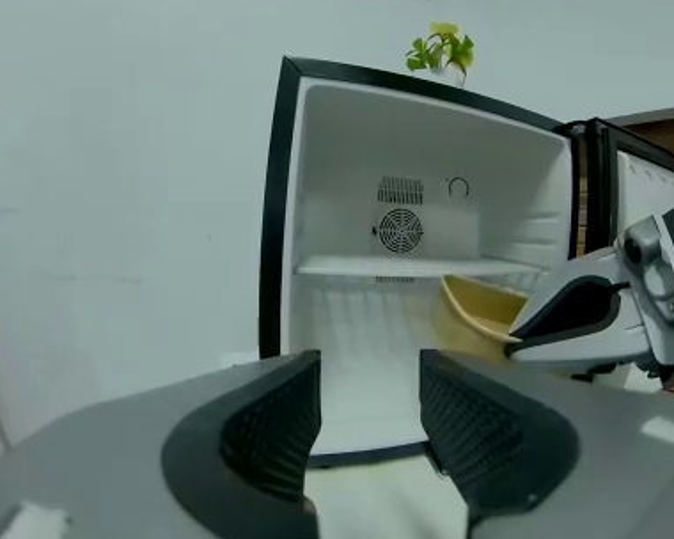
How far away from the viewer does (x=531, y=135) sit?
0.879ft

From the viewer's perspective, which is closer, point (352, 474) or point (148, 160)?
point (352, 474)

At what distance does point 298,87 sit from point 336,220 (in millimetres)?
249

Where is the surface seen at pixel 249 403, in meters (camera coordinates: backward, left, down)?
(-0.074, 0.025, 0.039)

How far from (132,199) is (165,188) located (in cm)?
9.5

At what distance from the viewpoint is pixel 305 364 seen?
10.6cm

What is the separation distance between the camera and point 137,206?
0.59 meters

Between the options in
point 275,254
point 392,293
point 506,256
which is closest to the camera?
point 275,254

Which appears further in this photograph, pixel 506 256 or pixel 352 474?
pixel 506 256

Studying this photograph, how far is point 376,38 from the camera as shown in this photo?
0.67 m

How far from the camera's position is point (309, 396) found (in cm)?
10.8

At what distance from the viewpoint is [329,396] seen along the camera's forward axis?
0.41 meters

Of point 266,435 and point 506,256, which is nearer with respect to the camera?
point 266,435

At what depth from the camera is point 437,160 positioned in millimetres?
424

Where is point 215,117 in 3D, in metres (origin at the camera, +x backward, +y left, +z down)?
(-0.597, 0.323, -0.377)

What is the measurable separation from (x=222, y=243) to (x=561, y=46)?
1.18 metres

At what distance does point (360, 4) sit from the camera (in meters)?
0.64

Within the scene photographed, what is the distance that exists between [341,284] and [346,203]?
0.478ft

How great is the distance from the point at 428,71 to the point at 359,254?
0.32m

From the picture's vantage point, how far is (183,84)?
56.7 cm

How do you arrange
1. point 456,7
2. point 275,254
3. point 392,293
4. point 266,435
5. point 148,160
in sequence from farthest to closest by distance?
point 456,7 > point 148,160 > point 392,293 > point 275,254 > point 266,435

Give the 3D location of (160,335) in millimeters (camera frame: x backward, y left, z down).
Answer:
(-641, 453, 180)

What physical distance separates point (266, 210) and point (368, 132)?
0.20 meters
